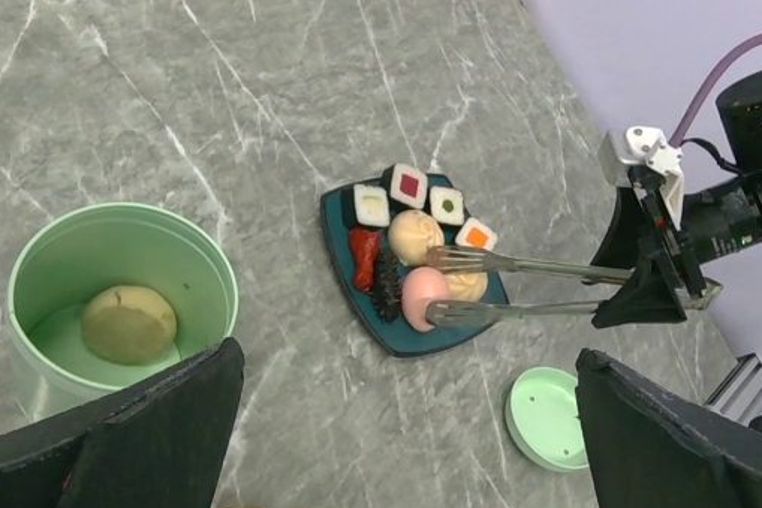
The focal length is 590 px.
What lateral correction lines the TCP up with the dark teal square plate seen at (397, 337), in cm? 2.8 cm left, roughly.
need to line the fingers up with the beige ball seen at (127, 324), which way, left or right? Left, I think.
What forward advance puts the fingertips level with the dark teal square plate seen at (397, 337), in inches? Approx. 8.9 in.
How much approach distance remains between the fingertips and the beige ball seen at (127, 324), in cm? I'd say 14.1 cm.
